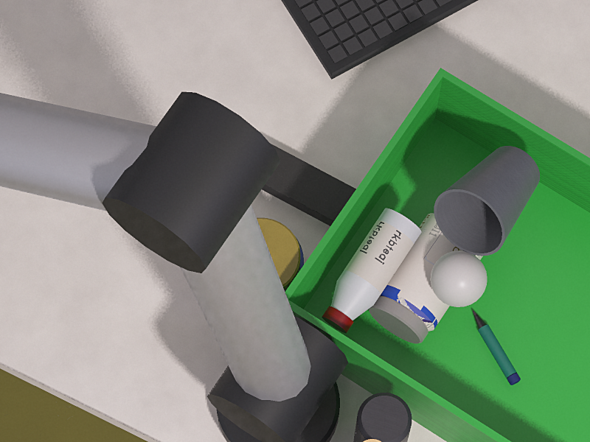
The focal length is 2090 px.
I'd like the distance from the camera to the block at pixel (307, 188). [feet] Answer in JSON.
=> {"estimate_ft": 7.2}
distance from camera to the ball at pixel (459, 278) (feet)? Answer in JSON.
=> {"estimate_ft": 6.8}
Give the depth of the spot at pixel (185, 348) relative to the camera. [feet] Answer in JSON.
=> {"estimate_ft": 7.1}
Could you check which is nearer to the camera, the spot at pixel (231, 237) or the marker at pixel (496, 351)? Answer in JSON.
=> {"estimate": "spot at pixel (231, 237)"}
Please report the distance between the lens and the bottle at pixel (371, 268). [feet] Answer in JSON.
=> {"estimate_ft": 6.9}
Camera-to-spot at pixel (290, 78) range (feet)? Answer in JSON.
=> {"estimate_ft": 7.4}
